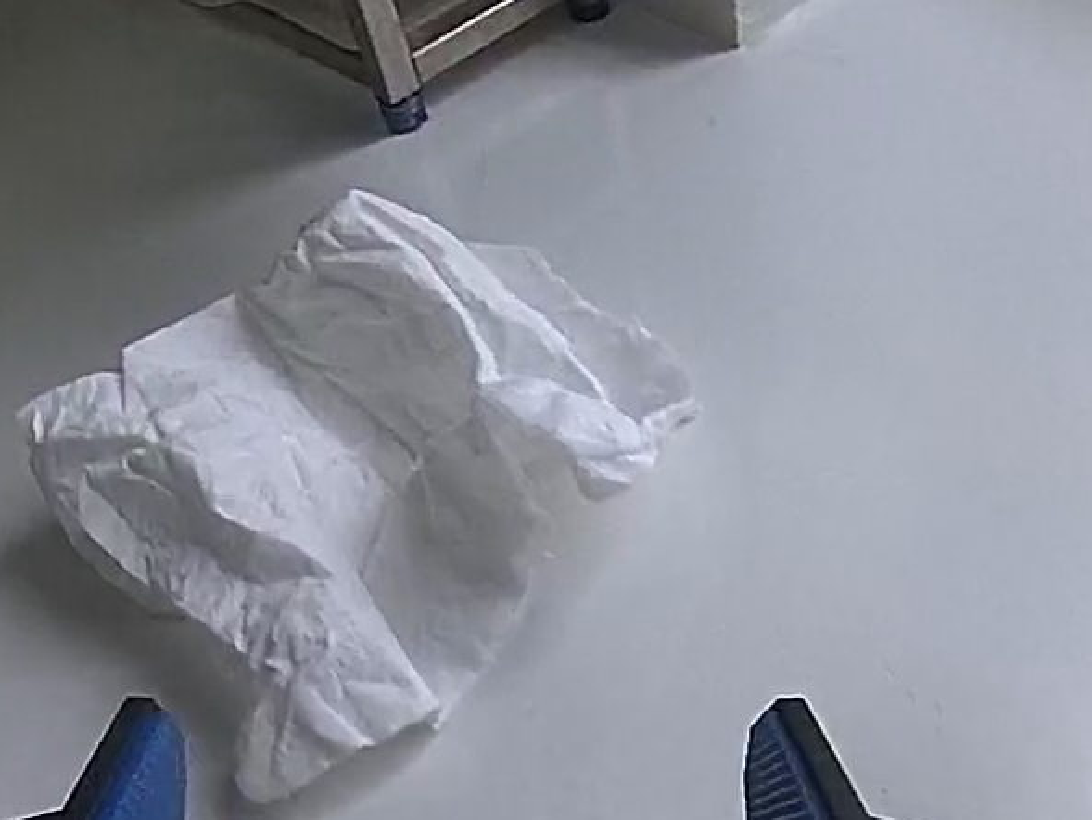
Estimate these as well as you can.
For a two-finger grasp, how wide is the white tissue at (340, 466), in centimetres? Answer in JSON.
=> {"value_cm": 10}
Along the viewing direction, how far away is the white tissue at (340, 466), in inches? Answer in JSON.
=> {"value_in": 8}
